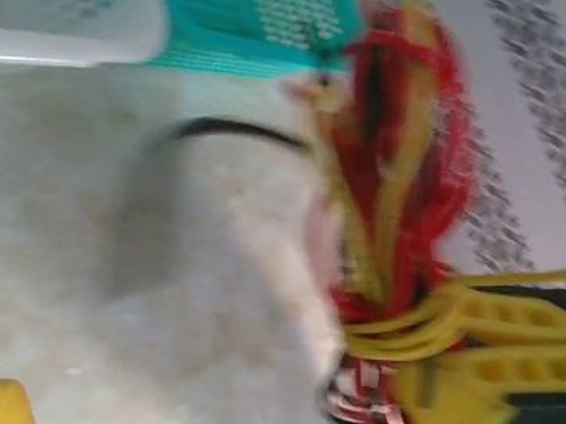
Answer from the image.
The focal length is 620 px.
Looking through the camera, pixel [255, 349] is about 50 centimeters away.
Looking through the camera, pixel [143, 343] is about 43 centimeters away.
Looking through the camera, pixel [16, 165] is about 40 centimeters away.
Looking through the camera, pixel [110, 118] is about 46 centimeters away.
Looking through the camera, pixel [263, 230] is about 55 centimeters away.
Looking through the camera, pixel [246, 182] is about 56 centimeters away.
